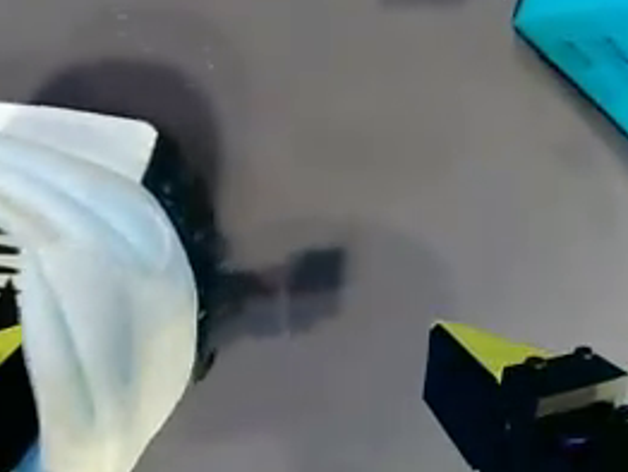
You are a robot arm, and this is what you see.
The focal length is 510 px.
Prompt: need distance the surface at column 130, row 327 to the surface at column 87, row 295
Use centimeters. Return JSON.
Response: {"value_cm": 0.9}

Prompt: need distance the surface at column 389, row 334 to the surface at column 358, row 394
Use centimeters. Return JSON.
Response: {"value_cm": 3.0}

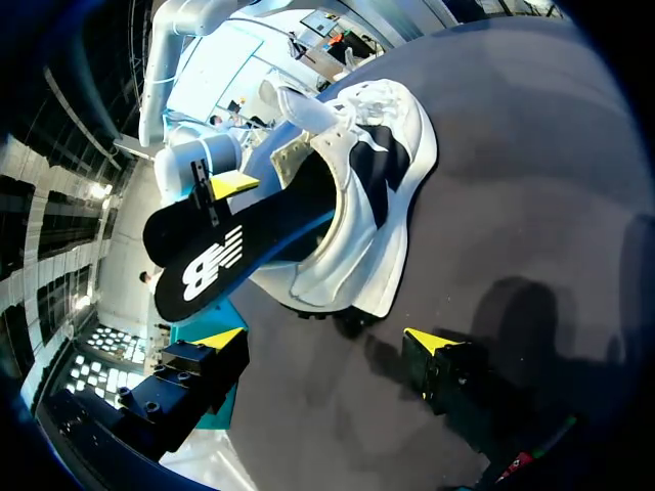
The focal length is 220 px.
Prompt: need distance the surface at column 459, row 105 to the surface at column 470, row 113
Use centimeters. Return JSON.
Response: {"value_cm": 2.2}

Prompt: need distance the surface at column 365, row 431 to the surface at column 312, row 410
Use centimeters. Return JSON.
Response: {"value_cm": 7.8}

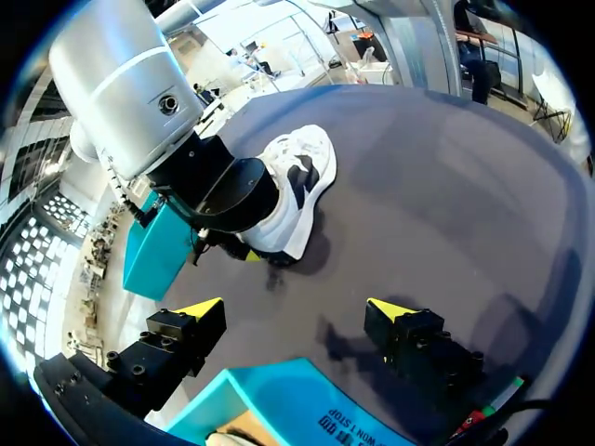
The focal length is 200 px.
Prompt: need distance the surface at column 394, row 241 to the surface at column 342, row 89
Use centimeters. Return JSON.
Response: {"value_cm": 53.7}

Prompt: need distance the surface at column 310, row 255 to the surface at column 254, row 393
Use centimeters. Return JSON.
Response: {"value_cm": 21.7}

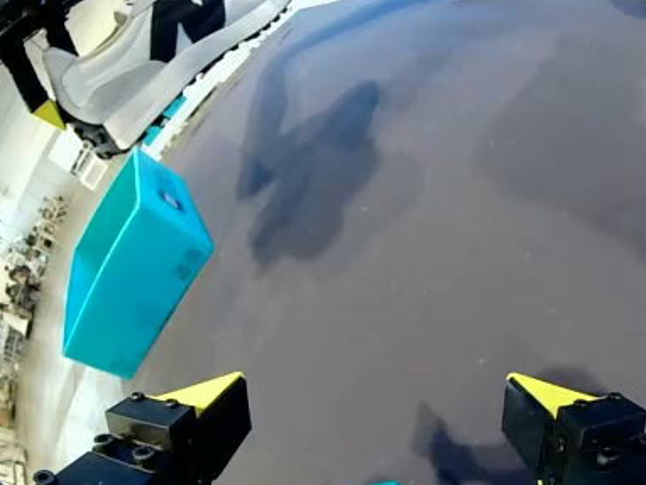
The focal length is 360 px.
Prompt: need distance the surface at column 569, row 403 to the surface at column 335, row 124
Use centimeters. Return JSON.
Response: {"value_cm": 47.4}

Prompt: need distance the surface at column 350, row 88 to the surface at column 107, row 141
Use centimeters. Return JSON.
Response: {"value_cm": 37.8}

